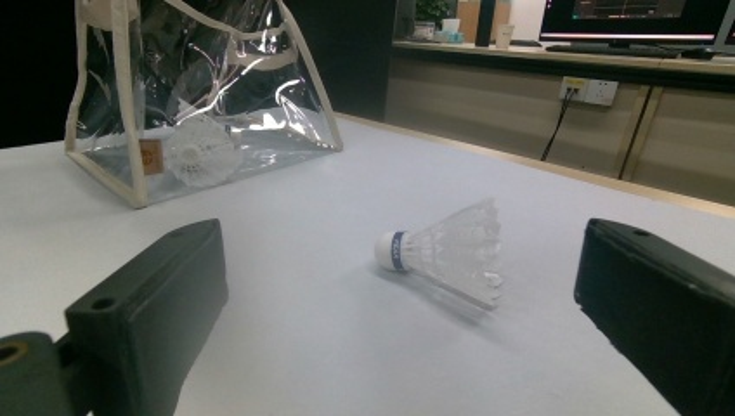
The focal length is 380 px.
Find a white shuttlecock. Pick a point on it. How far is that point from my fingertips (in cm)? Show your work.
Where the fingertips would meet: pixel (396, 229), depth ≈ 11.2 cm
White shuttlecock: pixel (203, 149), depth ≈ 36.0 cm
Ahead = object depth − fingertip depth = 36.0 − 11.2 = 24.8 cm
Right of the fingertips ≈ -16.5 cm
Down from the fingertips ≈ -6.2 cm
Straight-line distance = √(ahead² + right² + down²) = √(24.8² + (-16.5)² + (-6.2)²) = 30.4 cm
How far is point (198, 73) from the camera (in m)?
0.371
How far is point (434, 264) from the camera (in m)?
0.222
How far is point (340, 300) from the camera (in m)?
0.225
